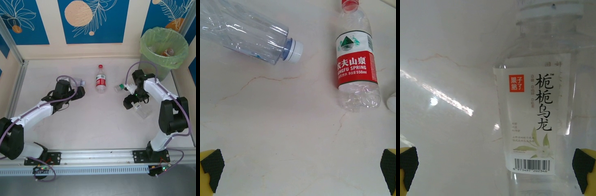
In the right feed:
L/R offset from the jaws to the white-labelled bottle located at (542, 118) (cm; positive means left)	-3.0
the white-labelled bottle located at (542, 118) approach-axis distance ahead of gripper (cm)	1.7
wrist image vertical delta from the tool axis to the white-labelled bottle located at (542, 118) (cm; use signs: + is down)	-1.4
